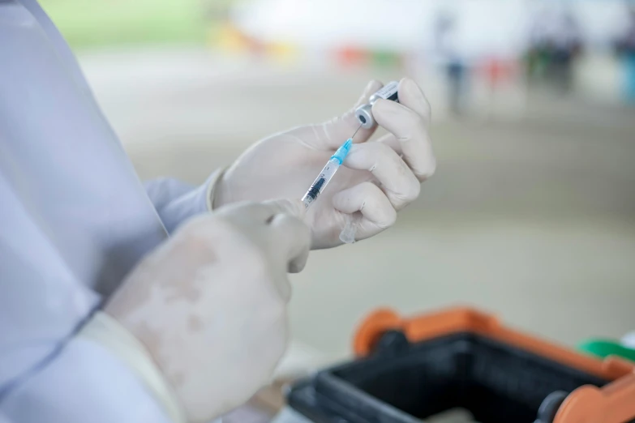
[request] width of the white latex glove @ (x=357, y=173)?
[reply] ~8.8 cm
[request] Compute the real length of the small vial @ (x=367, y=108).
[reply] ~4.1 cm
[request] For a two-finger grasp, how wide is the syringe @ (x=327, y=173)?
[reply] ~0.9 cm
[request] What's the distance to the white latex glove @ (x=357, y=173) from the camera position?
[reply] ~79.8 cm
